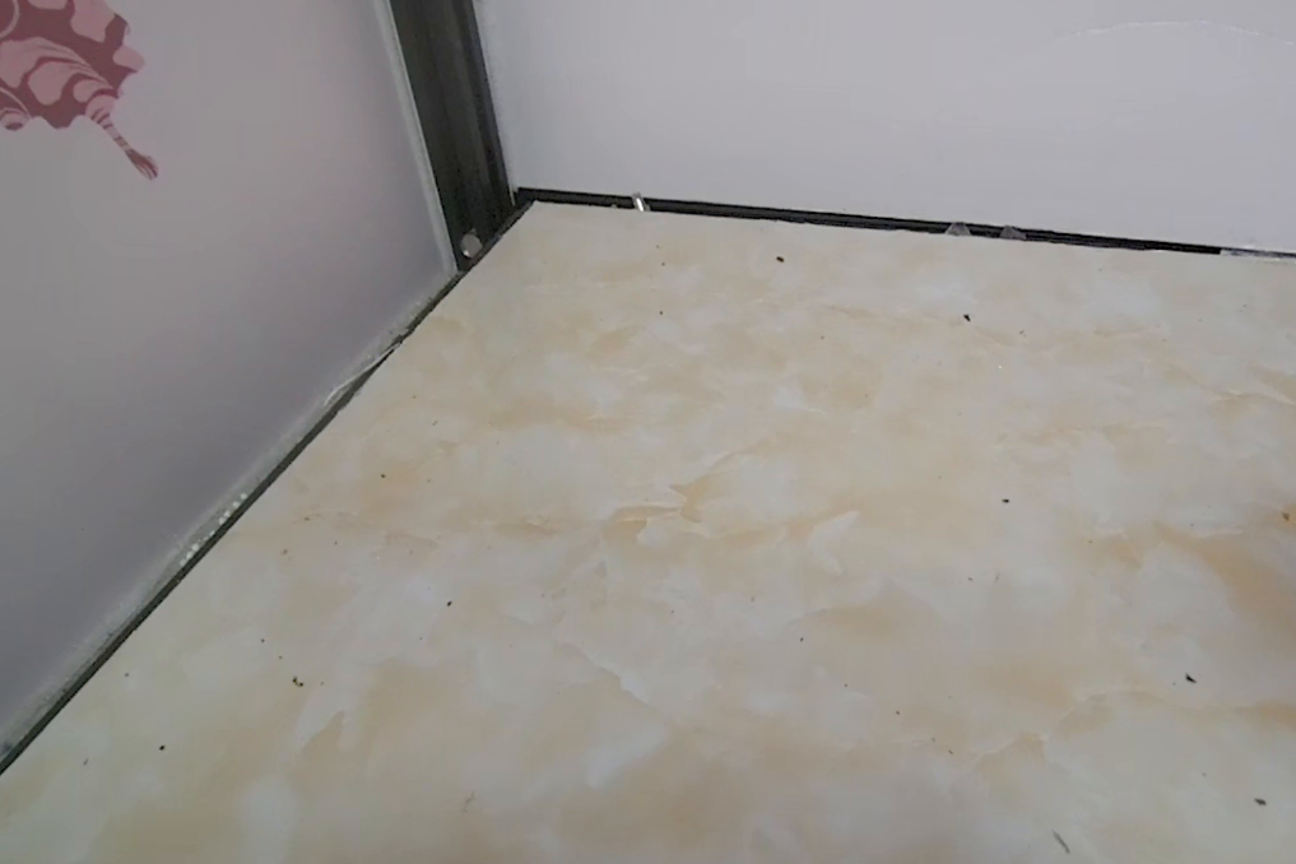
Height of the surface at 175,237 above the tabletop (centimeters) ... 5.0
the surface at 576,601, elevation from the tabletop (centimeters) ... 0.0
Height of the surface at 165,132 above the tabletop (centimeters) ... 8.0
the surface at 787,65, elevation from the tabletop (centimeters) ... 5.4
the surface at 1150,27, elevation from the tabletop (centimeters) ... 7.5
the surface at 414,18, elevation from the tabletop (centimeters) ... 7.8
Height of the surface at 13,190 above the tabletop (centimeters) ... 8.6
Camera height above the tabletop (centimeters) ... 18.7
